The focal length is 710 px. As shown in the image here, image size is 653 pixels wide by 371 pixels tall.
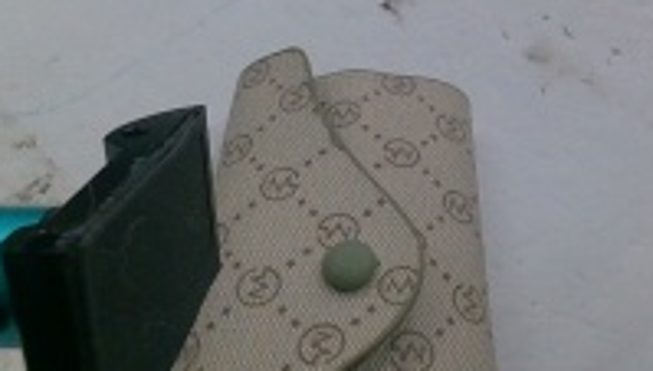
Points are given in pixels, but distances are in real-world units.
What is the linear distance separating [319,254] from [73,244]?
0.070 metres

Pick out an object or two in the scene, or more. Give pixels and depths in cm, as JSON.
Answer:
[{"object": "wallet", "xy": [349, 303], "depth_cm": 13.2}]

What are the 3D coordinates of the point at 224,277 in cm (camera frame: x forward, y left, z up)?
(14.3, 1.9, -1.8)

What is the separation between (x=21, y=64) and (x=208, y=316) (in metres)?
0.120

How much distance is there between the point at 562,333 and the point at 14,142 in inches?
5.88

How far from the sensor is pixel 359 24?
22.5 centimetres

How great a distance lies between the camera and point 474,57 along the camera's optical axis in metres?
0.215

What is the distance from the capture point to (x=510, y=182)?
18.6 cm

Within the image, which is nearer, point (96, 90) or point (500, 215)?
point (500, 215)

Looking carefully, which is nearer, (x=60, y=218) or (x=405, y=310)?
(x=60, y=218)

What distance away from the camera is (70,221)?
0.077m

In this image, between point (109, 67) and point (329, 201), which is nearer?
point (329, 201)

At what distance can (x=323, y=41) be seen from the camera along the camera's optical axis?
22.2cm

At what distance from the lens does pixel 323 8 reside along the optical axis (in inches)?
9.10

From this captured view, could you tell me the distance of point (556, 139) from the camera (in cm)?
19.4

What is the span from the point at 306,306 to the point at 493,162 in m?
0.081

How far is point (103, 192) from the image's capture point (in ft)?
0.273

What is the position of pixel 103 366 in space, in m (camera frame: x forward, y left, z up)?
(0.077, 0.023, -0.018)
